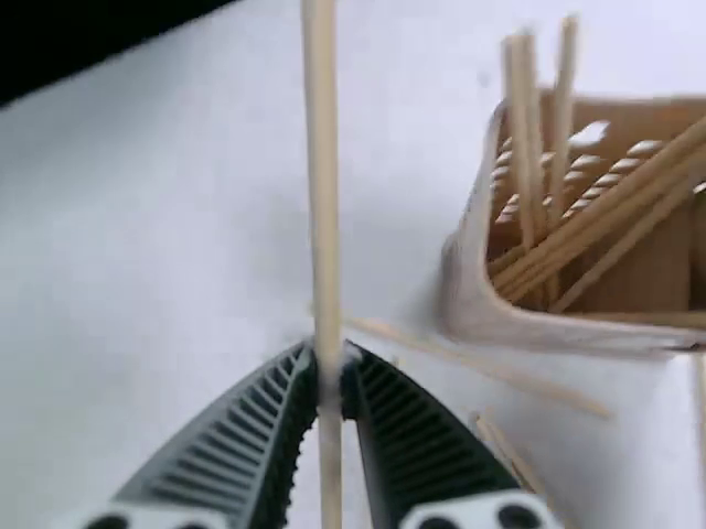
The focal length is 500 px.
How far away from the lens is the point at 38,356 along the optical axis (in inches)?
13.08

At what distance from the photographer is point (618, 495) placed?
0.28 meters

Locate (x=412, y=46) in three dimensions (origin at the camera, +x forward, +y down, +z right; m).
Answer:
(0.348, -0.152, 0.040)

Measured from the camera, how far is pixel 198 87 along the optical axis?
361 mm

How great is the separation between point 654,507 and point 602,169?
0.20 m

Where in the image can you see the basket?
(477, 299)

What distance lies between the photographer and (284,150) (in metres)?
0.34

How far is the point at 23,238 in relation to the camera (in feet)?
1.16

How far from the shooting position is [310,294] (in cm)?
32.1

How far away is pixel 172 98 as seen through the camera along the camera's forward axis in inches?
14.25

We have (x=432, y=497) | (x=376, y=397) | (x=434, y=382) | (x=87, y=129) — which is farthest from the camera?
(x=87, y=129)

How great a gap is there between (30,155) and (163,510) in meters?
0.38

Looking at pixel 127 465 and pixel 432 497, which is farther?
pixel 127 465

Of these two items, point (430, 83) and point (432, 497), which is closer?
point (432, 497)

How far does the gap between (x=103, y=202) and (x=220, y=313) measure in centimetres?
12.0

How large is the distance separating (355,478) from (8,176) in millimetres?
325

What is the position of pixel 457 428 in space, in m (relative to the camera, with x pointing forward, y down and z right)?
(0.099, 0.032, 0.020)

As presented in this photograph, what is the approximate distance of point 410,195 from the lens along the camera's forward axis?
328 mm

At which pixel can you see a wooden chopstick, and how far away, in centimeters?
[321, 165], 10.9 centimeters
